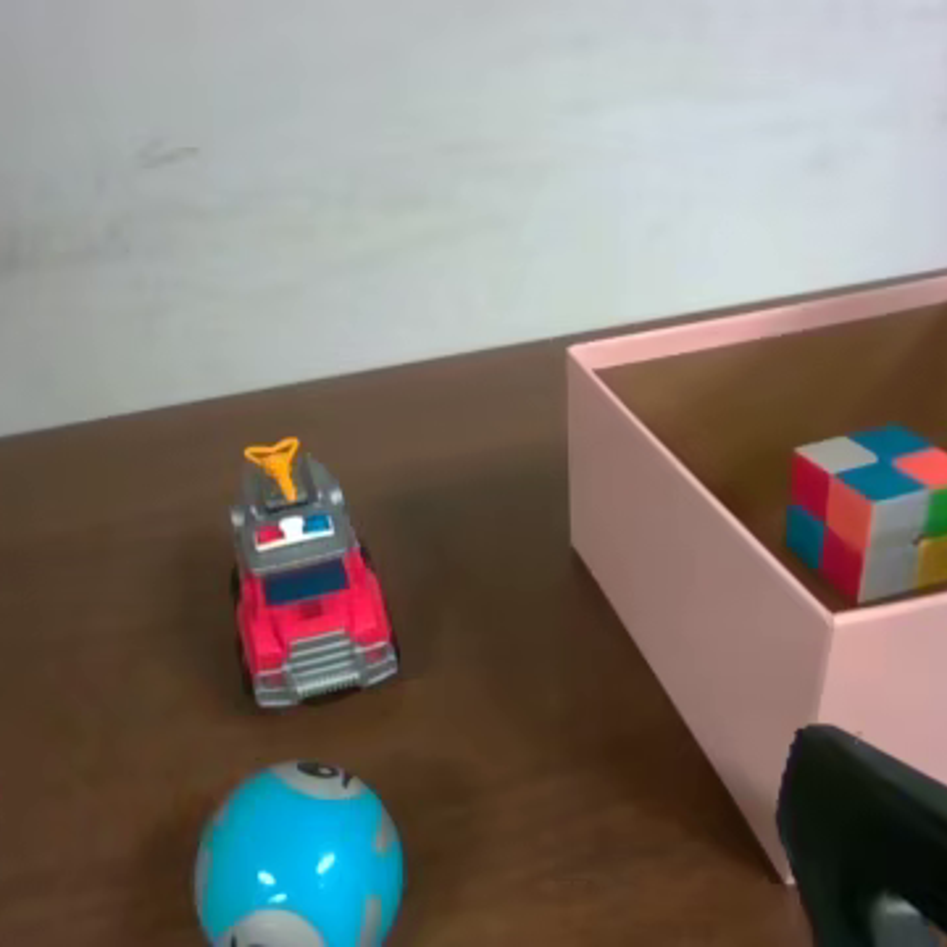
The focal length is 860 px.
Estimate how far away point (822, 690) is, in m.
0.214
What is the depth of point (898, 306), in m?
0.373
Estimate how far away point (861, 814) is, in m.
0.080
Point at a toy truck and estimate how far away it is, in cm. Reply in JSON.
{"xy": [319, 648], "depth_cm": 32.7}
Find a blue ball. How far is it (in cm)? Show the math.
Position in the image: (303, 858)
Endpoints: (198, 853), (401, 853)
Size in the image = 401 - 198 = 203 px
True size ≈ 5.7 cm
Depth = focal length · true size / size in the image = 860 · 5.7 / 203 = 24.1 cm
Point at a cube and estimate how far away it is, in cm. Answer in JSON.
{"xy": [887, 495], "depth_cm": 32.9}
